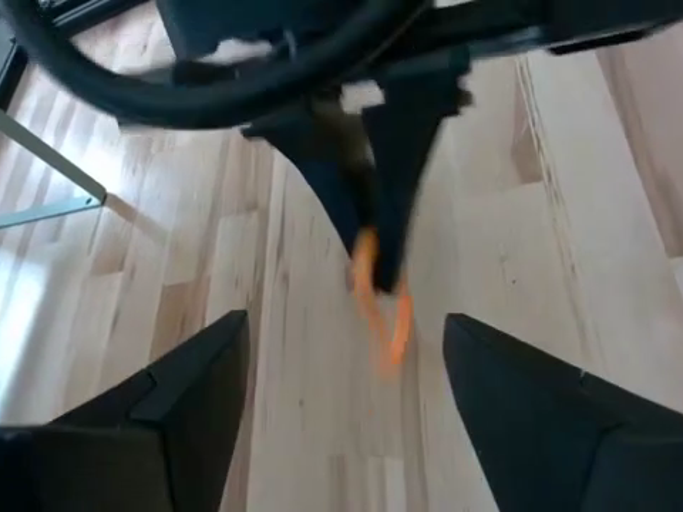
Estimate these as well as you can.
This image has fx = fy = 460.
Let me know the depth of pixel x=356, y=467. In centimetres, please. Reply in plain English. Answer: 23.6 cm, roughly.
So how far away from us is pixel x=285, y=387 in this picture, in centimetres? Reply in plain English. Answer: Depth: 26.9 cm.
How far off is pixel x=356, y=410 from whoever took this picture, in centimetres? Reply in plain English. Answer: Maybe 24.9 cm.
Say the depth of pixel x=548, y=433. In centimetres, please. Reply in plain English. Answer: About 7.0 cm.
Relative to pixel x=389, y=481, how far back does pixel x=575, y=98 sit, in centimetres? Reply in plain English. Answer: Estimated 5.8 cm.
how far away is pixel x=548, y=433 from pixel x=285, y=387
In centimetres, please. Reply in plain English. Answer: Roughly 21.5 cm.
